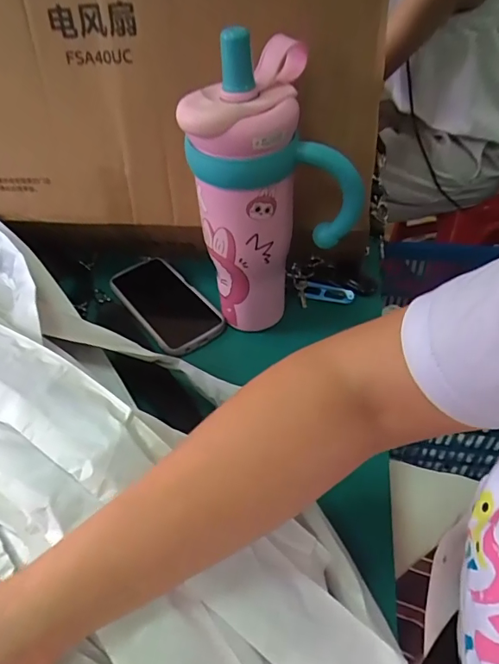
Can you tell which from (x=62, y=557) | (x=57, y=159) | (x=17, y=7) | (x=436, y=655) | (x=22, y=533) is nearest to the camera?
(x=62, y=557)

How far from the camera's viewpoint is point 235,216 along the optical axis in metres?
0.45

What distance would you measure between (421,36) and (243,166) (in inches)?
26.34

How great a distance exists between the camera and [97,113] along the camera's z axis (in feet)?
1.65

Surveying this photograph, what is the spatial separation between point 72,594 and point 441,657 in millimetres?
311

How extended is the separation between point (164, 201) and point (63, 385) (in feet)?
0.93

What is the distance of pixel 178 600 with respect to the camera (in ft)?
0.94

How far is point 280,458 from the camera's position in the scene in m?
0.28

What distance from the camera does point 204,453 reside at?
0.27 metres

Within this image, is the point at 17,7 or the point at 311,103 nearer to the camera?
the point at 17,7

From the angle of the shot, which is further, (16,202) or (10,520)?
(16,202)

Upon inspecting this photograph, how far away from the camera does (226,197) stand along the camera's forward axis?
43.2 cm

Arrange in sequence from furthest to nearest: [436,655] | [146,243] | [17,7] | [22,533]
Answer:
[146,243] > [17,7] > [436,655] > [22,533]

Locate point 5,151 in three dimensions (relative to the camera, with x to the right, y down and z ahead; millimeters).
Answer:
(-275, -204, 543)

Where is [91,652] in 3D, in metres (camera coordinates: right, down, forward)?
(-0.093, 0.189, 0.284)

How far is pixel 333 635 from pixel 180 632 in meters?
0.10

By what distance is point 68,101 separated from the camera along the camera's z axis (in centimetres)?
50.2

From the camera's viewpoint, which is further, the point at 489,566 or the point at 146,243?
the point at 146,243

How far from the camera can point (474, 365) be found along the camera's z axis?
0.24 metres

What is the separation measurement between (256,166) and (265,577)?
12.29 inches

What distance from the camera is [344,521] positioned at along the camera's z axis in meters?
0.40

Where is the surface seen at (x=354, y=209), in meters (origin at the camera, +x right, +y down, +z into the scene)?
(0.099, -0.115, 0.453)

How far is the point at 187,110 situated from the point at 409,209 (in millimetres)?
903
